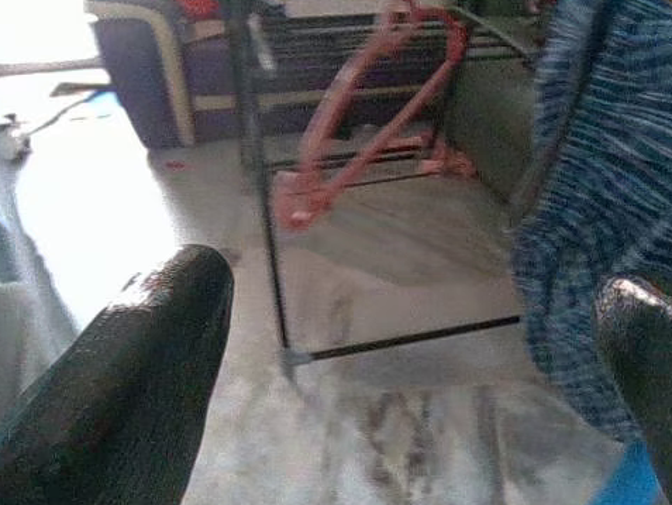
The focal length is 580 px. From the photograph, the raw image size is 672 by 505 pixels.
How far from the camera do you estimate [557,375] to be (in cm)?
69.2

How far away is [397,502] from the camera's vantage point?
908 mm

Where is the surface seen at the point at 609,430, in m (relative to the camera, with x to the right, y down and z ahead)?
(0.323, 0.211, 0.655)

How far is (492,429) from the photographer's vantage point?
1.014m

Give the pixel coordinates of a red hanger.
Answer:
(368, 109)

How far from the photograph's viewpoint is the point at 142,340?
0.072 metres

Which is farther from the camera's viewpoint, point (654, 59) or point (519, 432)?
point (519, 432)

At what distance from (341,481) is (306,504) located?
6.8 centimetres

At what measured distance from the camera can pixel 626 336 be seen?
0.088 metres

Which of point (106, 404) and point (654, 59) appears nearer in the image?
point (106, 404)

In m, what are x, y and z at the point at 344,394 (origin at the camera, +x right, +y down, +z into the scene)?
(0.017, 0.266, 1.087)

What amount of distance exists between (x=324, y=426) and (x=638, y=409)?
98.5cm

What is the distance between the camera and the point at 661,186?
50.0cm

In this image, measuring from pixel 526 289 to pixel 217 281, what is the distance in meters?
0.648

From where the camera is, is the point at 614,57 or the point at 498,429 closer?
the point at 614,57

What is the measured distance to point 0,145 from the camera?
640mm

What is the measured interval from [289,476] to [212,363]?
0.931m

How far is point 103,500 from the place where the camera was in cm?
6.3
